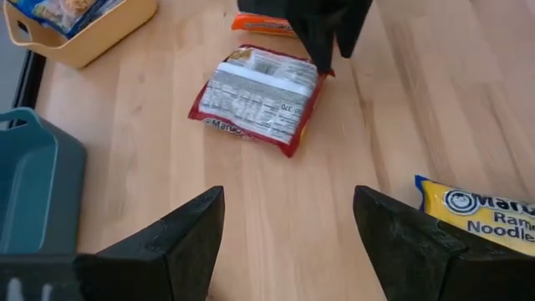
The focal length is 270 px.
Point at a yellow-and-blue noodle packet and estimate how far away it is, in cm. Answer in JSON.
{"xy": [495, 217], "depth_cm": 19.5}
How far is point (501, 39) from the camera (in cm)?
27.6
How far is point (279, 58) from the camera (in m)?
0.300
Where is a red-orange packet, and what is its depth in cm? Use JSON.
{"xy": [257, 97], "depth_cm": 29.3}
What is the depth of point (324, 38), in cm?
22.3
